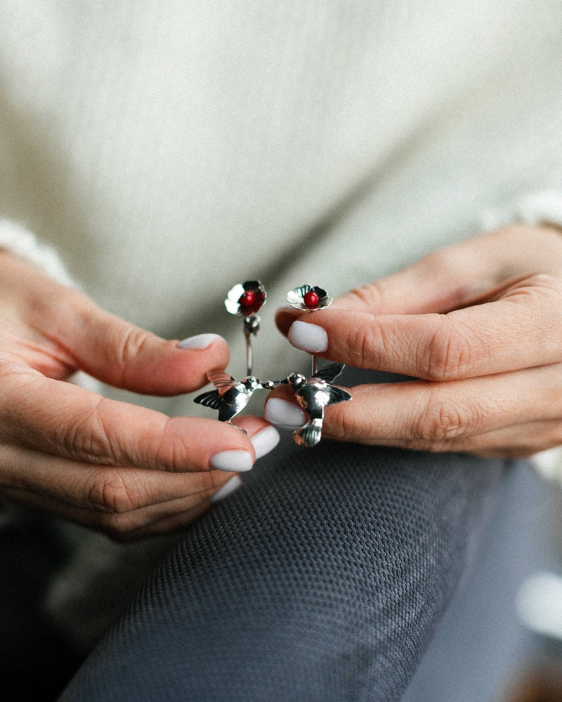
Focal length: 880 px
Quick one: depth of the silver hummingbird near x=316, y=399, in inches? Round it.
approx. 11 inches
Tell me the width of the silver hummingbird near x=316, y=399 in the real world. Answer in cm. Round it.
approx. 2 centimetres
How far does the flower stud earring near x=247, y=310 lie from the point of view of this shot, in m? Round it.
approx. 0.30 metres
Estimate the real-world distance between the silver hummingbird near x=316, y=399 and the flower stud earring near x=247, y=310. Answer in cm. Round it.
approx. 5 centimetres
